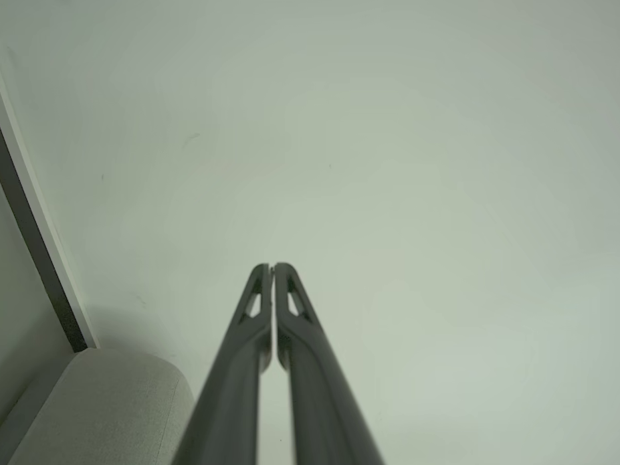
the spot at (x=198, y=208) to the spot at (x=574, y=156) dist (cm): 69.2
deeper of the spot at (x=403, y=429) and the spot at (x=14, y=338): spot at (x=403, y=429)
distance camera to the spot at (x=574, y=156) (cm): 64.1
measured distance the spot at (x=231, y=242) to the spot at (x=14, y=338) (cm): 48.0
the spot at (x=198, y=208) depth from viewpoint (cm): 60.8
the spot at (x=396, y=77) observed depth (cm): 54.4
camera depth of the spot at (x=71, y=152) (cm): 52.7
camera-to-spot at (x=231, y=242) distance (cm): 65.3
